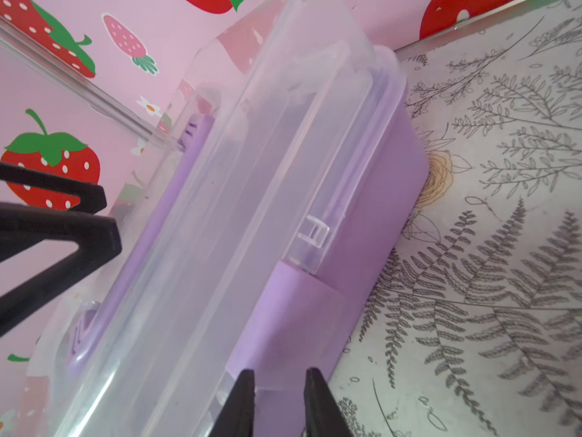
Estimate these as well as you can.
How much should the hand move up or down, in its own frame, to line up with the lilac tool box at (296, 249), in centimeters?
up by 3 cm
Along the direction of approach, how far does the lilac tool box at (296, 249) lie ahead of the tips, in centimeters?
4 cm
